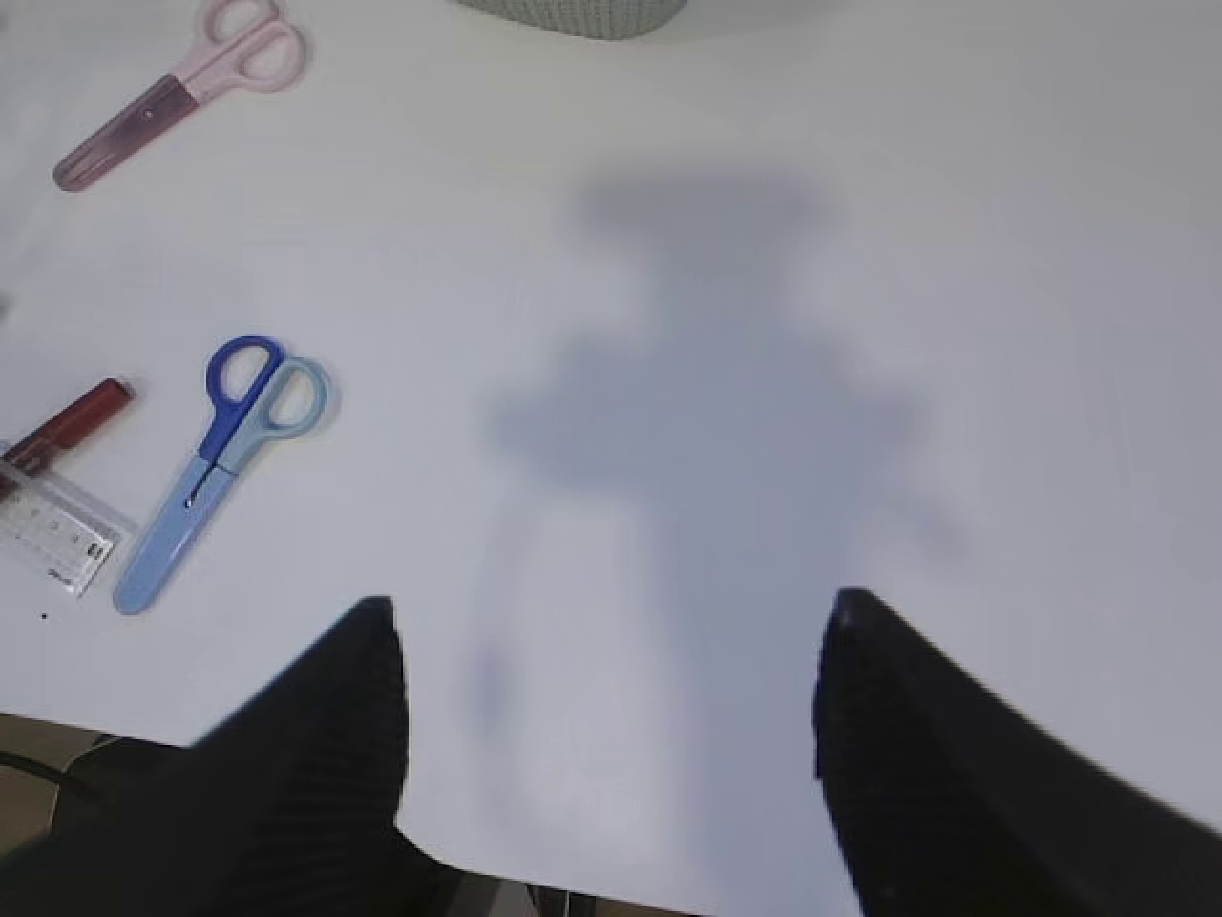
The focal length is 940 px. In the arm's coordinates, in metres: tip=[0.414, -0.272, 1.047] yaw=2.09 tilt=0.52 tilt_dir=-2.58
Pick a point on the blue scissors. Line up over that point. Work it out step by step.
Blue scissors: pixel (243, 428)
Going straight down, the gripper lands at: (608, 542)
Offset right in the picture ≈ -0.148 m
Offset up in the picture ≈ 0.048 m
Picture right, in the arm's axes = (cos(yaw), sin(yaw)) = (cos(2.09), sin(2.09)) = (-0.496, 0.868)
Picture up, in the arm's axes = (-sin(yaw), cos(yaw)) = (-0.868, -0.496)
Move = offset right × picture right + offset up × picture up = -0.148 × (-0.496, 0.868) + 0.048 × (-0.868, -0.496) = (0.032, -0.152) m
New position = tip + move = (0.414, -0.272) + (0.032, -0.152) = (0.446, -0.424) m
Length of the move = √(0.032² + (-0.152)²) = 0.155 m
Lined up already (within 0.02 m)? 0.155 ≥ 0.02, so no
